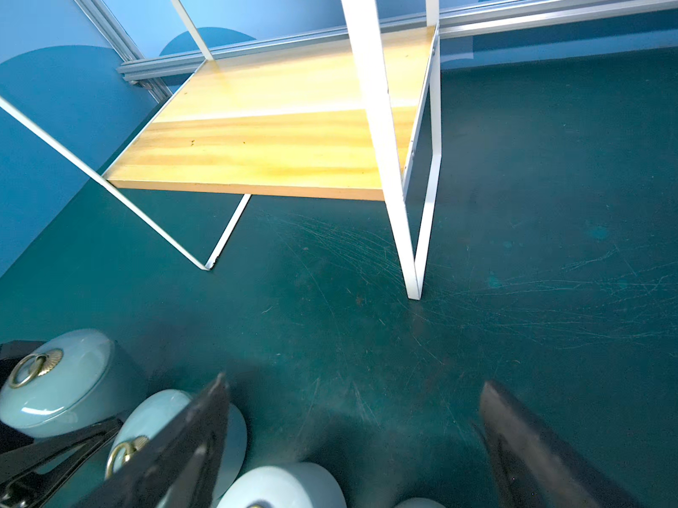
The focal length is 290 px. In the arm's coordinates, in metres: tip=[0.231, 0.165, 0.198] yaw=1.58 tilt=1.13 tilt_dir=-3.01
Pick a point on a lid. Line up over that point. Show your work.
Lid: at (33, 403)
Spot straight below the gripper: (404, 448)
Gap right in the picture ≈ -0.274 m
Gap up in the picture ≈ 0.021 m
Picture right, in the arm's axes = (cos(yaw), sin(yaw)) = (cos(1.58), sin(1.58)) = (-0.009, 1.000)
Picture up, in the arm's axes = (-sin(yaw), cos(yaw)) = (-1.000, -0.009)
Move = gap right × picture right + gap up × picture up = -0.274 × (-0.009, 1.000) + 0.021 × (-1.000, -0.009) = (-0.019, -0.274) m
New position = tip + move = (0.231, 0.165) + (-0.019, -0.274) = (0.212, -0.109) m
Length of the move = √((-0.019)² + (-0.274)²) = 0.275 m
Lined up to begin with (within 0.02 m)? 0.275 ≥ 0.02, so no
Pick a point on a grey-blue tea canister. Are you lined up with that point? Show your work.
Grey-blue tea canister: at (79, 382)
Spot straight below the gripper: (404, 448)
Gap right in the picture ≈ -0.254 m
Gap up in the picture ≈ 0.036 m
Picture right, in the arm's axes = (cos(yaw), sin(yaw)) = (cos(1.58), sin(1.58)) = (-0.009, 1.000)
Picture up, in the arm's axes = (-sin(yaw), cos(yaw)) = (-1.000, -0.009)
Move = gap right × picture right + gap up × picture up = -0.254 × (-0.009, 1.000) + 0.036 × (-1.000, -0.009) = (-0.034, -0.254) m
New position = tip + move = (0.231, 0.165) + (-0.034, -0.254) = (0.197, -0.089) m
Length of the move = √((-0.034)² + (-0.254)²) = 0.256 m
Lined up (within 0.02 m)? 0.256 ≥ 0.02, so no
